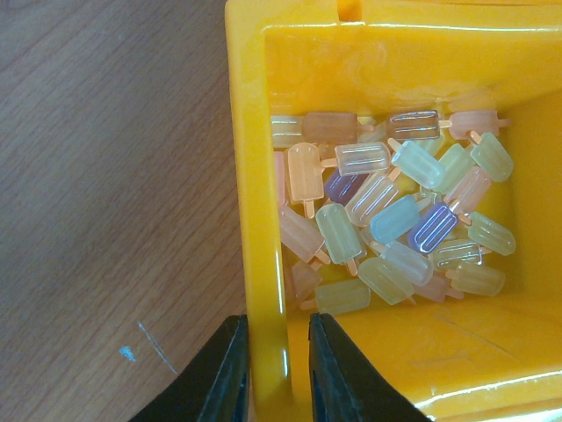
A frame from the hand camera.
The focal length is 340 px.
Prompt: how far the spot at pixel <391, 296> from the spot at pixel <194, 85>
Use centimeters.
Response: 14.2 centimeters

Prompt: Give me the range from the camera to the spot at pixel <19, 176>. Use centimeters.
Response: 15.2 centimeters

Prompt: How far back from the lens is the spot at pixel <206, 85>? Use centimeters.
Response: 16.7 centimeters

